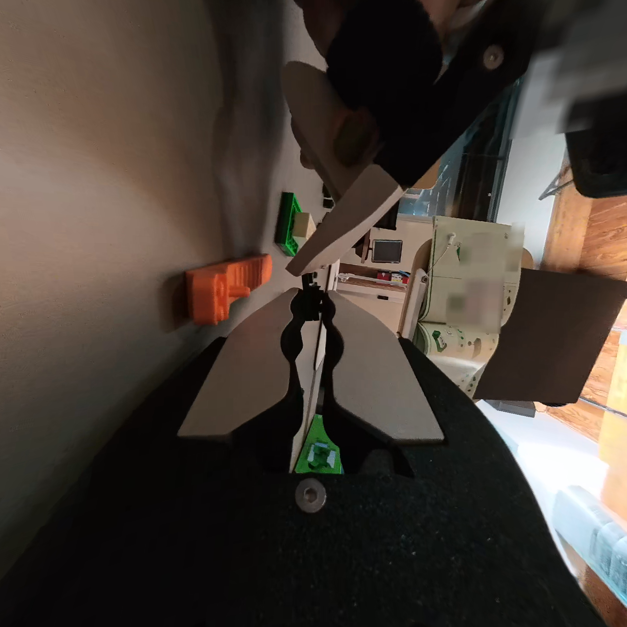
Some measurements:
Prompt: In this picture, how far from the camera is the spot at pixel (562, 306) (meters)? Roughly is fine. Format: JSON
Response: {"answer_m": 0.52}

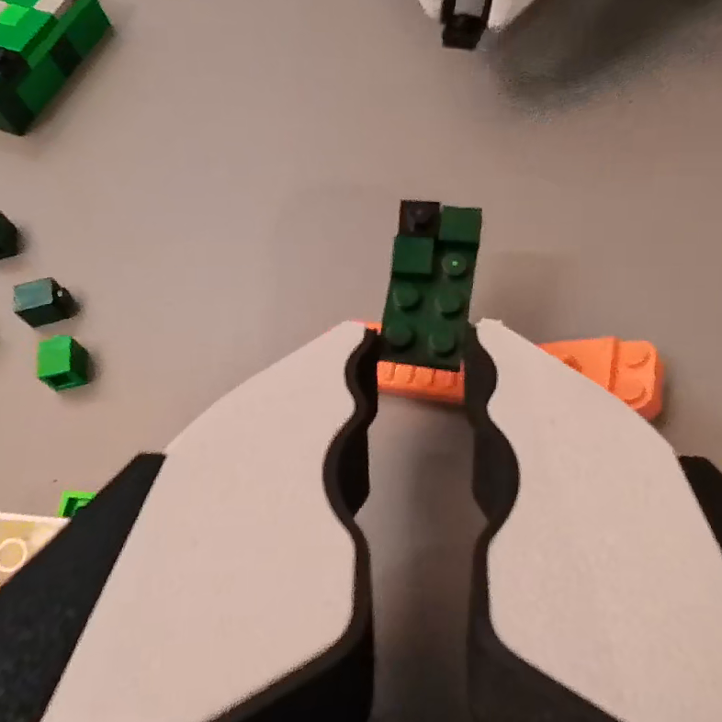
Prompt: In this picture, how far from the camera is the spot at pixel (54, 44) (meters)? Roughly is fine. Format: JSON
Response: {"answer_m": 0.22}

